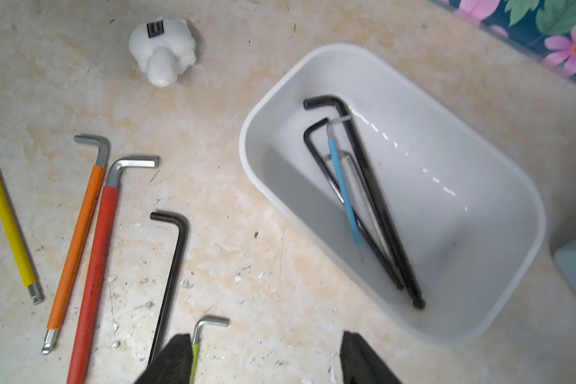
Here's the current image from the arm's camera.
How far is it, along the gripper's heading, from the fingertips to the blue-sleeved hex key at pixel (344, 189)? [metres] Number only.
0.179

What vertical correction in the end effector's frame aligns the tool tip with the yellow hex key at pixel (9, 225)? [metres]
0.051 down

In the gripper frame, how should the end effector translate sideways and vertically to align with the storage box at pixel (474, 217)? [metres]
0.215 to the right; 0.034 down

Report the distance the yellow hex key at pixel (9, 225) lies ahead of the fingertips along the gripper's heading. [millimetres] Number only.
167

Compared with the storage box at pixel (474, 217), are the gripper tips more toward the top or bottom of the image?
bottom

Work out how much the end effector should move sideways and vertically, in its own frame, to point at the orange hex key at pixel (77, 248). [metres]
0.182 to the left; 0.067 down

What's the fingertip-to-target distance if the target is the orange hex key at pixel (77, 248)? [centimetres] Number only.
24.6

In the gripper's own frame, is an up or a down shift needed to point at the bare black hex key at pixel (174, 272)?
down

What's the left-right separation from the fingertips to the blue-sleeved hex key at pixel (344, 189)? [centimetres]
9.2 to the right

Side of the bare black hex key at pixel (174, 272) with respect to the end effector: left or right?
left

